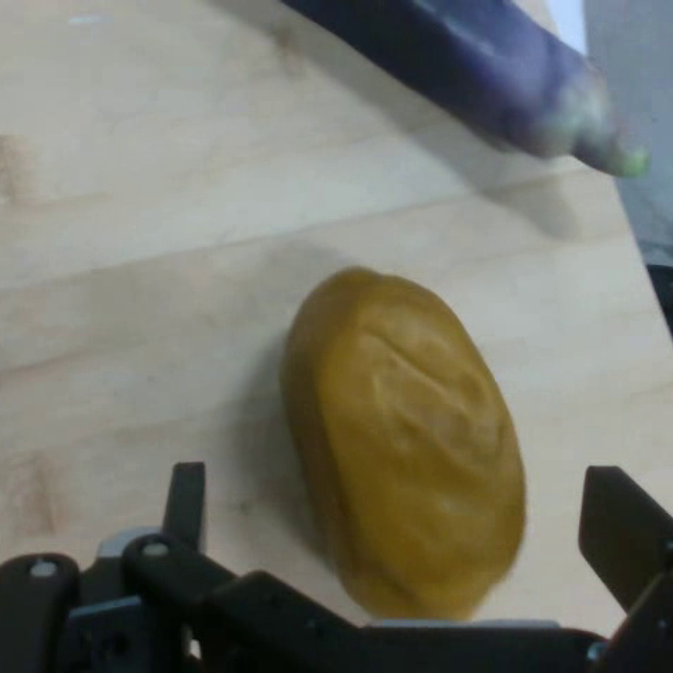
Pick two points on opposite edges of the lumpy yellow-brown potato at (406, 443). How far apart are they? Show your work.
Physical size ≈ 5.6 cm
Edges: (303, 474), (509, 414)
Size in pixels = √((509 − 303)² + (474 − 414)²) = 215 px
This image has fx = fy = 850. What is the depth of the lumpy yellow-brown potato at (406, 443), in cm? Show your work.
Depth = focal length × physical size ÷ size in pixels = 850 × 5.6 ÷ 215 = 22.1 cm
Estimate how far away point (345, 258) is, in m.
0.28
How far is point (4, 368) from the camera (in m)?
0.26
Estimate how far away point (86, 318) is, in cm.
26.4
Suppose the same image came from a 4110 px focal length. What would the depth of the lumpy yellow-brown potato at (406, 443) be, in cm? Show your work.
Depth = focal length × physical size ÷ size in pixels = 4110 × 5.6 ÷ 215 = 107.1 cm
